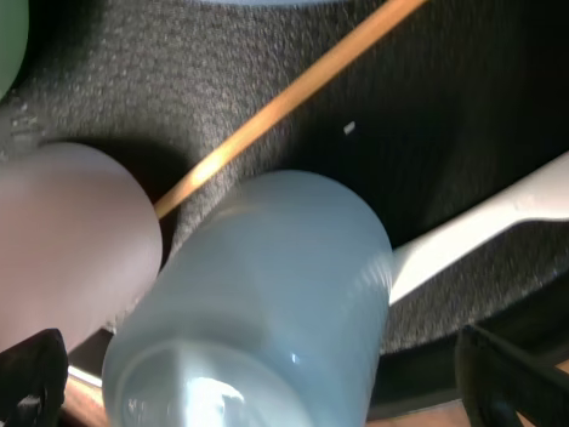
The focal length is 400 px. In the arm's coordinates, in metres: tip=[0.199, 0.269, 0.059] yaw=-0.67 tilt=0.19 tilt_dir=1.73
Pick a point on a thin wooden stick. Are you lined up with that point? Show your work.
Thin wooden stick: pixel (285, 102)
Spot straight below the gripper: (256, 361)
Error right in the picture ~ 0.000 m
Error up in the picture ~ 0.059 m
Picture right, in the arm's axes = (cos(yaw), sin(yaw)) = (cos(-0.67), sin(-0.67)) = (0.784, -0.621)
Picture up, in the arm's axes = (-sin(yaw), cos(yaw)) = (0.621, 0.784)
Move = error right * picture right + error up * picture up = 0.000 * (0.784, -0.621) + 0.059 * (0.621, 0.784) = (0.037, 0.046) m
Goal = tip + move = (0.199, 0.269) + (0.037, 0.046) = (0.236, 0.315) m
Distance to move = sqrt(0.037**2 + 0.046**2) = 0.059 m
Lined up (within 0.02 m)? 0.059 >= 0.02, so no
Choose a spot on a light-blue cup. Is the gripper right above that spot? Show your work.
Light-blue cup: pixel (261, 305)
Spot straight below the gripper: (256, 361)
Error right in the picture ~ 0.001 m
Error up in the picture ~ 0.016 m
Picture right, in the arm's axes = (cos(yaw), sin(yaw)) = (cos(-0.67), sin(-0.67)) = (0.784, -0.621)
Picture up, in the arm's axes = (-sin(yaw), cos(yaw)) = (0.621, 0.784)
Move = error right * picture right + error up * picture up = 0.001 * (0.784, -0.621) + 0.016 * (0.621, 0.784) = (0.011, 0.012) m
Goal = tip + move = (0.199, 0.269) + (0.011, 0.012) = (0.210, 0.281) m
Distance to move = sqrt(0.011**2 + 0.012**2) = 0.016 m
Lined up (within 0.02 m)? 0.016 < 0.02, so yes
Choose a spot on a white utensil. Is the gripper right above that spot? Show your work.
White utensil: pixel (528, 206)
Spot straight below the gripper: (256, 361)
Error right in the picture ~ 0.085 m
Error up in the picture ~ 0.025 m
Picture right, in the arm's axes = (cos(yaw), sin(yaw)) = (cos(-0.67), sin(-0.67)) = (0.784, -0.621)
Picture up, in the arm's axes = (-sin(yaw), cos(yaw)) = (0.621, 0.784)
Move = error right * picture right + error up * picture up = 0.085 * (0.784, -0.621) + 0.025 * (0.621, 0.784) = (0.082, -0.033) m
Goal = tip + move = (0.199, 0.269) + (0.082, -0.033) = (0.281, 0.236) m
Distance to move = sqrt(0.082**2 + (-0.033)**2) = 0.088 m
Lined up (within 0.02 m)? 0.088 >= 0.02, so no
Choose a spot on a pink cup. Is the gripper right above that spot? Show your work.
Pink cup: pixel (7, 267)
Spot straight below the gripper: (256, 361)
Error right in the picture ~ -0.068 m
Error up in the picture ~ 0.018 m
Picture right, in the arm's axes = (cos(yaw), sin(yaw)) = (cos(-0.67), sin(-0.67)) = (0.784, -0.621)
Picture up, in the arm's axes = (-sin(yaw), cos(yaw)) = (0.621, 0.784)
Move = error right * picture right + error up * picture up = -0.068 * (0.784, -0.621) + 0.018 * (0.621, 0.784) = (-0.042, 0.056) m
Goal = tip + move = (0.199, 0.269) + (-0.042, 0.056) = (0.157, 0.325) m
Distance to move = sqrt((-0.042)**2 + 0.056**2) = 0.070 m
Lined up (within 0.02 m)? 0.070 >= 0.02, so no
